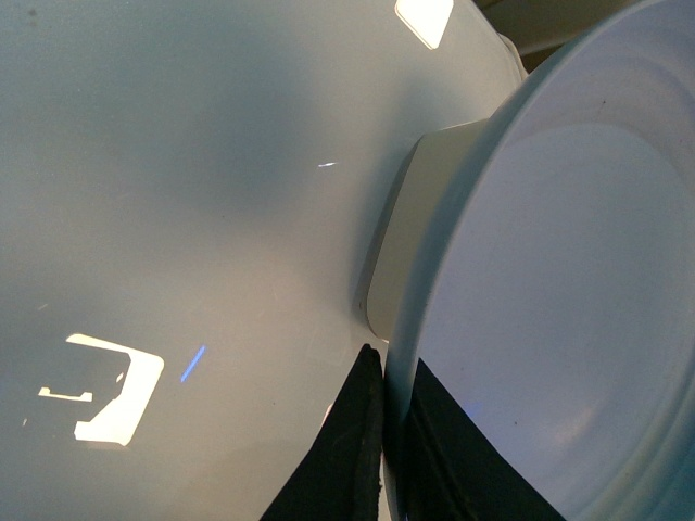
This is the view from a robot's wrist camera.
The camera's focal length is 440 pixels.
Seen from the camera, the point at (x=90, y=123) lies at a depth of 31.8 centimeters.
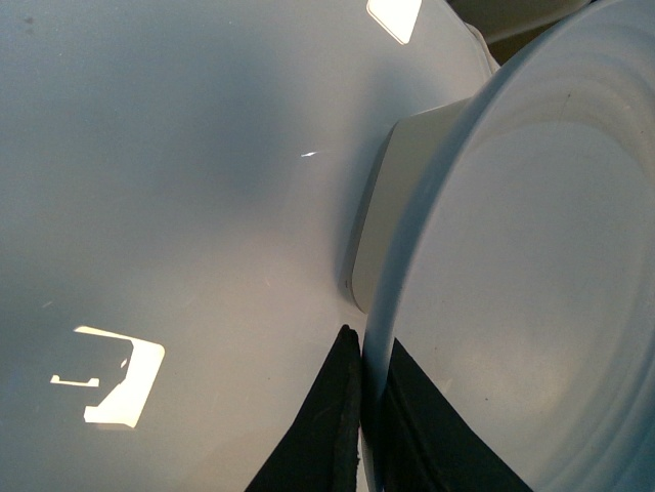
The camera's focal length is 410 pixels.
Seen from the camera, the point at (x=243, y=325) lies at a depth of 40.0 centimeters.
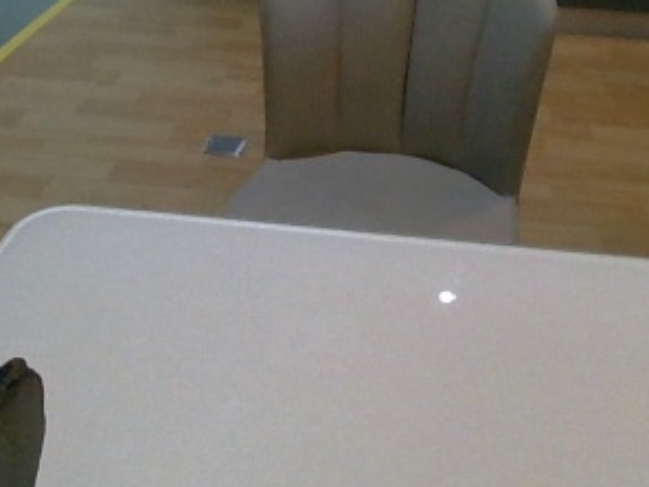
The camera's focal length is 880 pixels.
Seen from the camera, the point at (x=443, y=174) lies at a depth of 136.2 centimeters.
